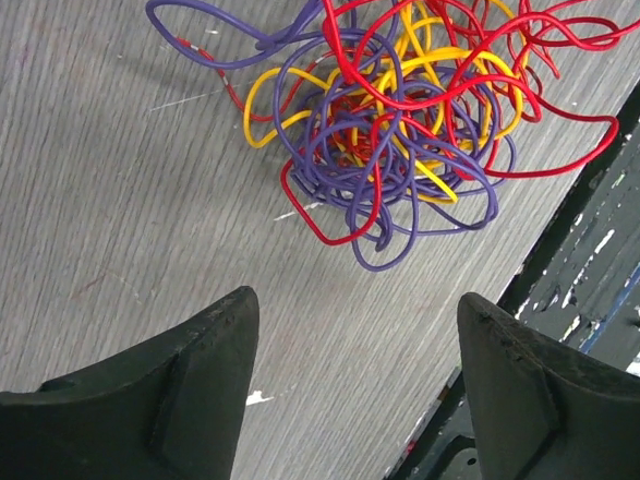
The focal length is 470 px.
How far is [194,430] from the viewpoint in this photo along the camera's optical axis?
3.77 inches

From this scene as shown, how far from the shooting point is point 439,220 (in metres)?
0.214

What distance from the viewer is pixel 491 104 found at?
173 mm

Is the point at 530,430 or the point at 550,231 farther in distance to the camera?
the point at 550,231

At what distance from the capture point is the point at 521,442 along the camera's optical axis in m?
0.085

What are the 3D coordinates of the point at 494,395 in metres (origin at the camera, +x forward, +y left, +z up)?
(0.103, -0.039, -0.035)

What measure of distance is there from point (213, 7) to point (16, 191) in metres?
0.095

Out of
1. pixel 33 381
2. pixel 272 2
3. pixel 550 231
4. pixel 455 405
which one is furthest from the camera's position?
pixel 455 405

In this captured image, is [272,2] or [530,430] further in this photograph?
[272,2]

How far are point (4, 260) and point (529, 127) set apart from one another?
0.219 m

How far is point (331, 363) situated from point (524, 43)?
16.9cm

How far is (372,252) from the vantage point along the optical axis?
0.215 meters

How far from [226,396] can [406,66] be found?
11.6cm

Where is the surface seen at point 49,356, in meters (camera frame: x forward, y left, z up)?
(0.206, 0.112, -0.049)

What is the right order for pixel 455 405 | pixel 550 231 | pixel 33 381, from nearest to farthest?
pixel 33 381
pixel 550 231
pixel 455 405

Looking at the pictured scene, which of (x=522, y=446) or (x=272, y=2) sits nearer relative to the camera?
(x=522, y=446)

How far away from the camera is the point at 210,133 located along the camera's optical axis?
7.08 inches

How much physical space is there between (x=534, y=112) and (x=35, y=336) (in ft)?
0.743

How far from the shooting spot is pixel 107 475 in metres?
0.065

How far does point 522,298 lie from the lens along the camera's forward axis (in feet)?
0.808

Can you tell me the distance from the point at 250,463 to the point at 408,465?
0.321ft

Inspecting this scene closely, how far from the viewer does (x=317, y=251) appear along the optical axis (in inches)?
8.23

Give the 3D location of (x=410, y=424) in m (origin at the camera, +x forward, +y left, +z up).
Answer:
(0.269, -0.053, -0.107)
